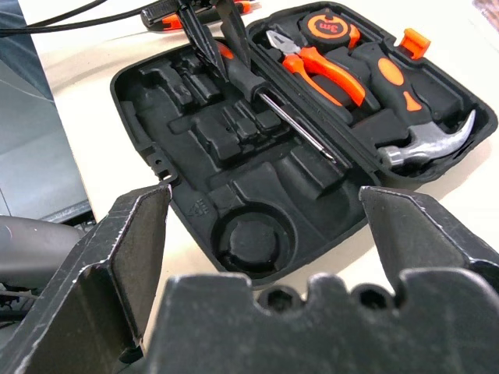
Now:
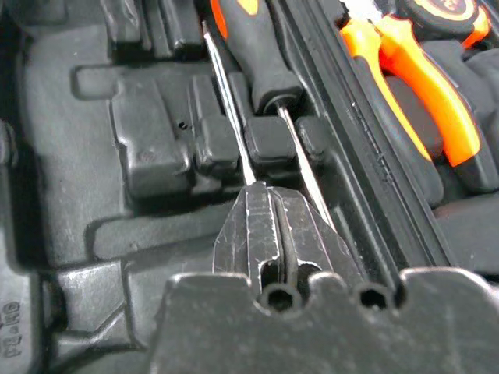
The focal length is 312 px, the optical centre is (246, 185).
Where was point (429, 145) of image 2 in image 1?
[342, 100]
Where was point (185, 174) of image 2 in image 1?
[238, 144]
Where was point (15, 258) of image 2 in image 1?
[191, 188]
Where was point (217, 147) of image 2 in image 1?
[247, 130]
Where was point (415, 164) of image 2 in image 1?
[335, 110]
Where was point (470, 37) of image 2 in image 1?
[351, 41]
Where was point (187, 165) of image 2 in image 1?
[238, 140]
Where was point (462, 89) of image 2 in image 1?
[351, 69]
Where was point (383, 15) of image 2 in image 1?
[301, 47]
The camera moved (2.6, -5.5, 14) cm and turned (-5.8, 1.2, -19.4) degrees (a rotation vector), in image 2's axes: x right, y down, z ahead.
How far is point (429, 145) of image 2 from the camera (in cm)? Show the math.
Match in image 1: (342, 100)
Lens distortion: small
With the camera's turn undone = (342, 100) rotated by (5.8, -1.2, 19.4) degrees = (366, 103)
Parallax in x = 366 − 429 = -63 px
Pixels from centre = 366 − 246 = 120 px
Depth = (focal length × move right − pixels from centre × move ahead) ÷ parallax = (312 × 2.6 − 120 × 14) ÷ (-63) = (811.2 − 1680) ÷ (-63) = -868.8 ÷ (-63) = 13.8 cm
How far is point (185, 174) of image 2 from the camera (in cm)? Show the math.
Match in image 1: (238, 144)
Lens distortion: small
With the camera's turn undone = (238, 144) rotated by (5.8, -1.2, 19.4) degrees = (251, 110)
Parallax in x = 251 − 185 = 66 px
Pixels from centre = 251 − 246 = 5 px
Depth = (focal length × move right − pixels from centre × move ahead) ÷ parallax = (312 × 2.6 − 5 × 14) ÷ 66 = (811.2 − 70) ÷ 66 = 741.2 ÷ 66 = 11.2 cm
